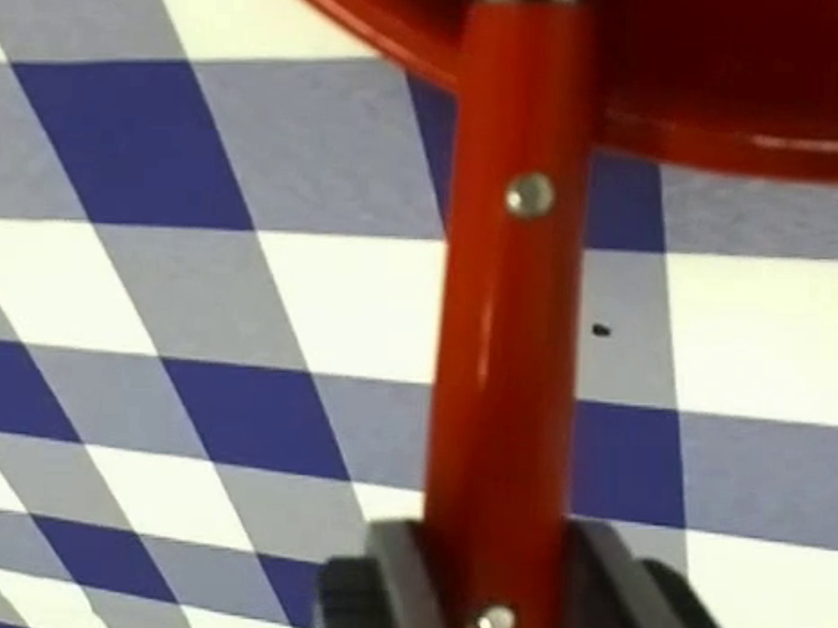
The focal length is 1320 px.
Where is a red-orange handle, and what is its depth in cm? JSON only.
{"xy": [515, 299], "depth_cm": 15.3}
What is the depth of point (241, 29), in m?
0.231
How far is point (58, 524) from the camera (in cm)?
42.8
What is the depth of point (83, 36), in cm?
24.7
